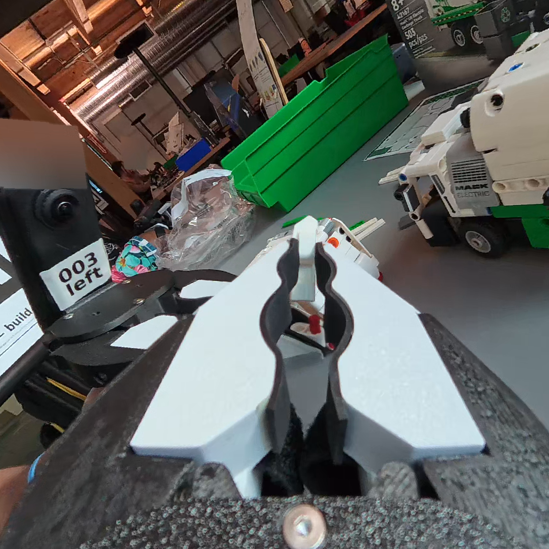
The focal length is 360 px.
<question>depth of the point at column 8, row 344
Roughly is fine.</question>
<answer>About 51 centimetres from the camera.</answer>
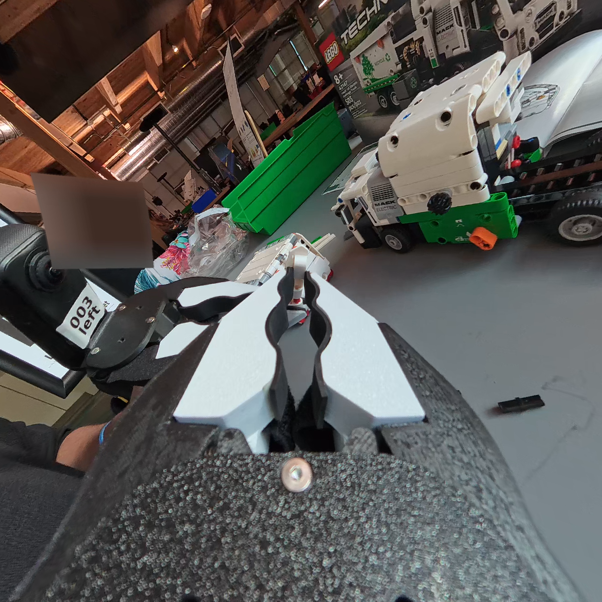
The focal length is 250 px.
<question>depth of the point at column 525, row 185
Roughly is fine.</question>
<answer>About 15 centimetres from the camera.</answer>
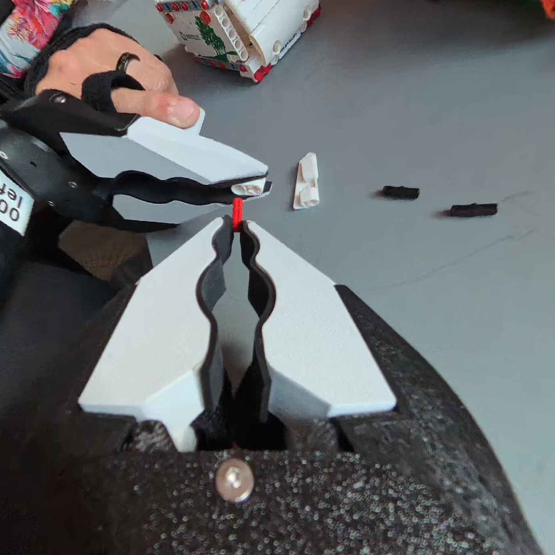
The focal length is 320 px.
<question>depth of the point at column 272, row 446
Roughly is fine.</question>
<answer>About 15 centimetres from the camera.</answer>
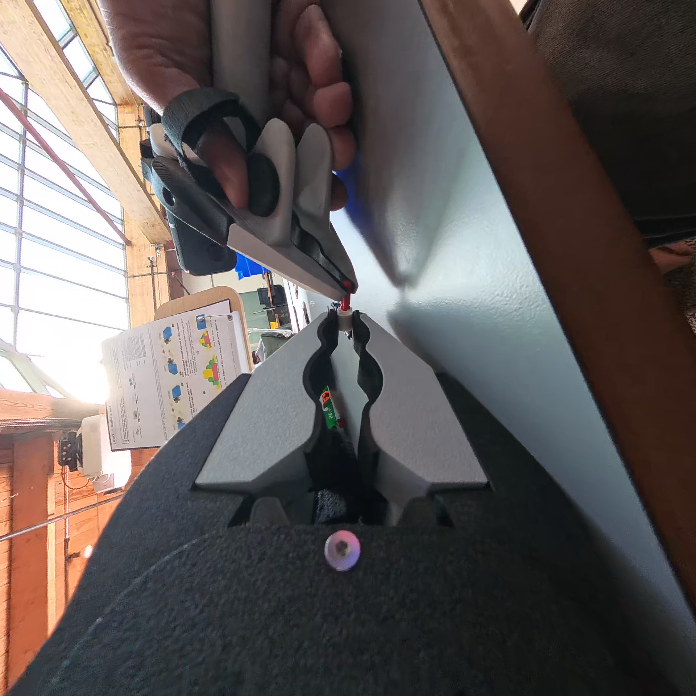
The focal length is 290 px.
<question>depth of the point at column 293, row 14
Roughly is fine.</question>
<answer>About 13 centimetres from the camera.</answer>
